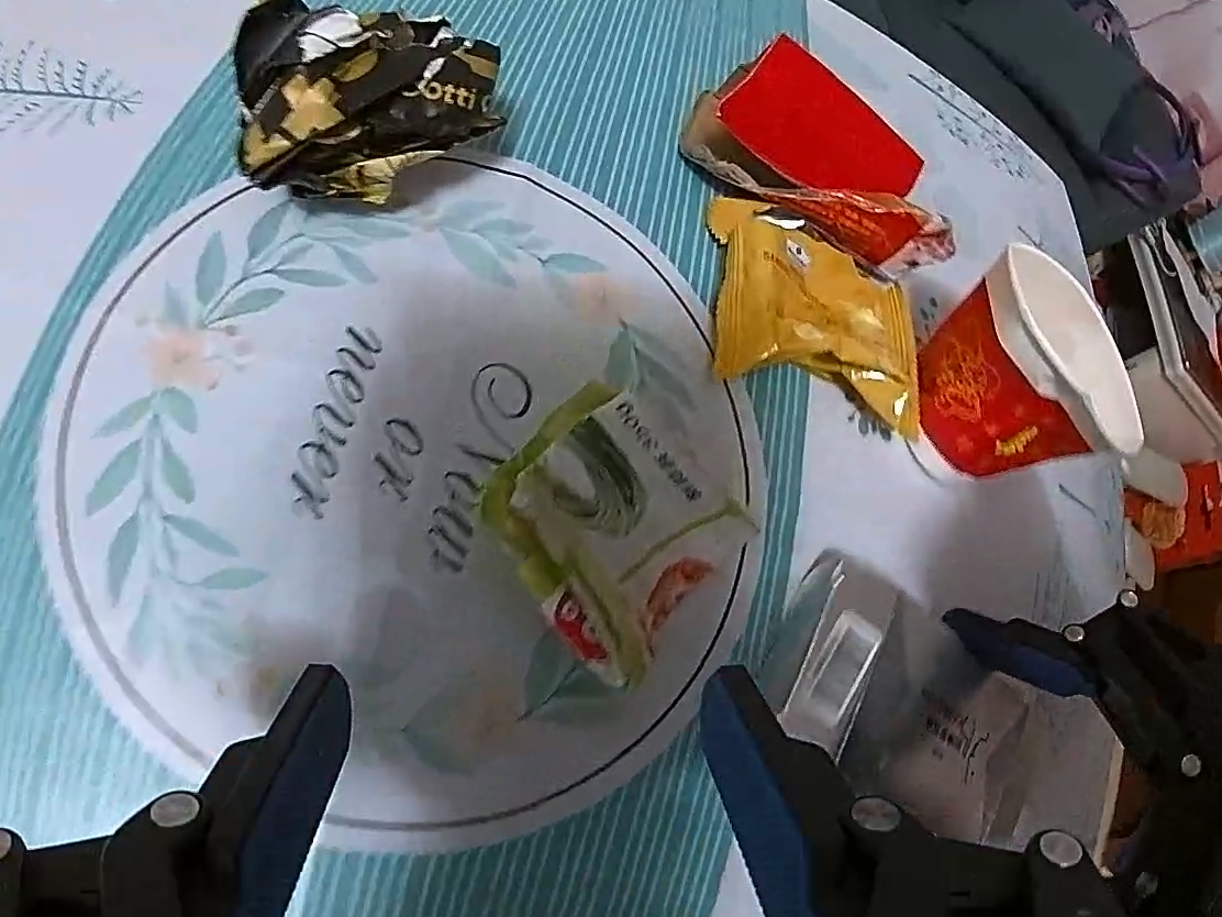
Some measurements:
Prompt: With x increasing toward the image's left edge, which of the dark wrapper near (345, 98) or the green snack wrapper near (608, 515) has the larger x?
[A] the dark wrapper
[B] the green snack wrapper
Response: A

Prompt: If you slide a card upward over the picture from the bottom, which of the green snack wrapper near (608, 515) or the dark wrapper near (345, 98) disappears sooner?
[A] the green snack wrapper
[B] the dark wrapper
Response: A

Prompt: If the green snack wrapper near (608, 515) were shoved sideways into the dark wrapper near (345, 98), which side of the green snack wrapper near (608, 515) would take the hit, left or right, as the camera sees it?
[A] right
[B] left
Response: B

